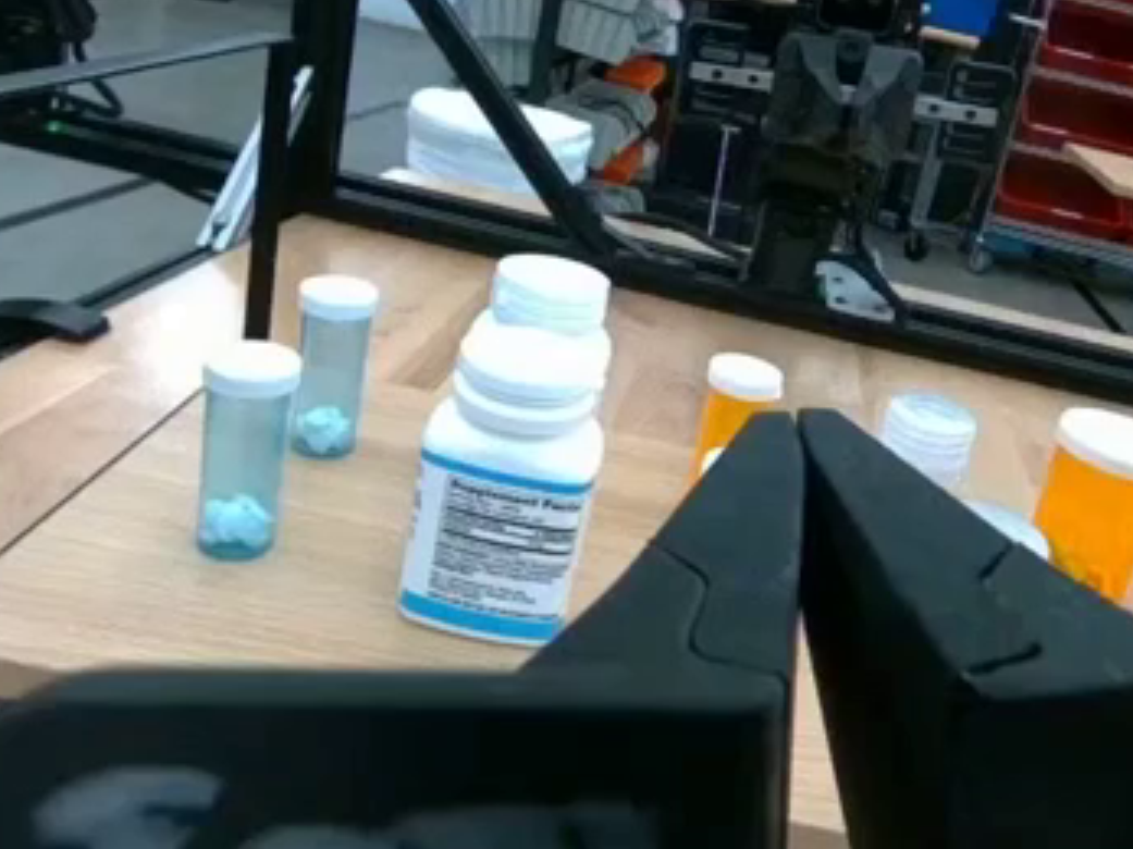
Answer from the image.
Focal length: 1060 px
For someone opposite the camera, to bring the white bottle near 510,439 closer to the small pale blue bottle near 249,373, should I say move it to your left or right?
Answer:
Right.
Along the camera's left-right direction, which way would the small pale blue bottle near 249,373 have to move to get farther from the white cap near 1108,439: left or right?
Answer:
Left.
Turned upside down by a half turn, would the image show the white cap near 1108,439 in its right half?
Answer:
No.
